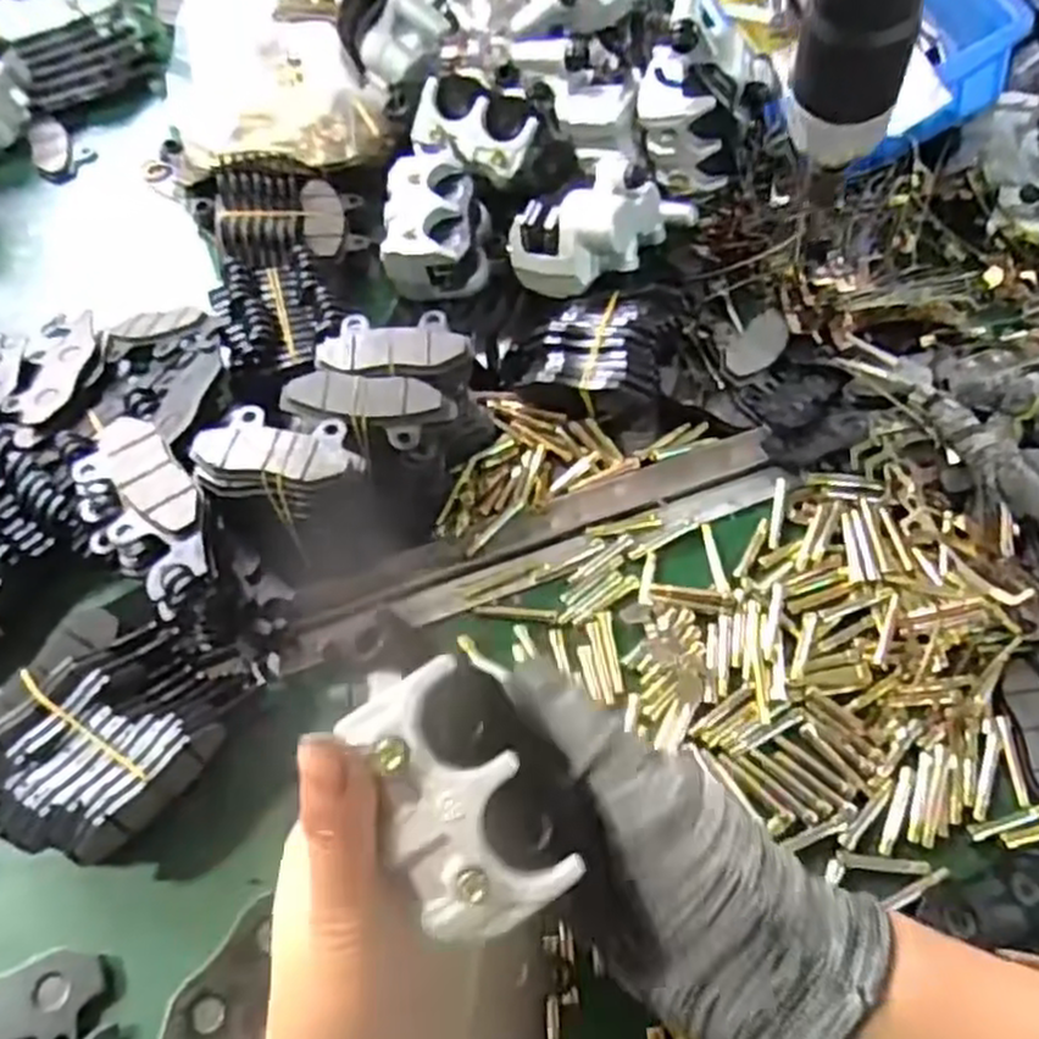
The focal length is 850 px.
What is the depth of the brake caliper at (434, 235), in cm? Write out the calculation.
Edge pixels: (434, 152), (434, 301)
True span ~ 8.9 cm
Span in pixels = 301 - 152 = 149 px
Distance from the camera = focal length * true span / span in pixels = 850 * 8.9 / 149 = 50.8 cm
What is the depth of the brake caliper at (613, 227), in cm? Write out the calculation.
Edge pixels: (516, 277), (659, 188)
True span ~ 9.8 cm
Span in pixels = sqrt((659 - 516)**2 + (277 - 188)**2) = 168 px
Distance from the camera = focal length * true span / span in pixels = 850 * 9.8 / 168 = 49.6 cm
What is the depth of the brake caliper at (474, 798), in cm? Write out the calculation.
Edge pixels: (388, 673), (498, 937)
True span ~ 8.1 cm
Span in pixels = sqrt((498 - 388)**2 + (937 - 673)**2) = 286 px
Distance from the camera = focal length * true span / span in pixels = 850 * 8.1 / 286 = 24.1 cm
